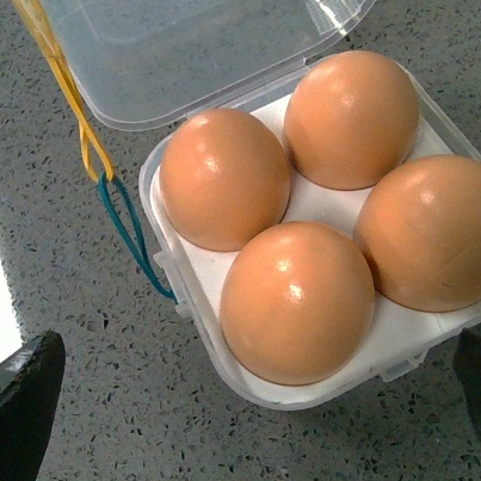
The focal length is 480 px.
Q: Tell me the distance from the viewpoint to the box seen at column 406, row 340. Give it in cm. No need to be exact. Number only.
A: 13
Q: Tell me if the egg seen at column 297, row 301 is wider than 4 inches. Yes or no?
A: no
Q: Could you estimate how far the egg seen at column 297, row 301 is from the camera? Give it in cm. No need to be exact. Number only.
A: 12
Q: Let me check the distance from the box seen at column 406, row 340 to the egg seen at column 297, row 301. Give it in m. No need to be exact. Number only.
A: 0.04
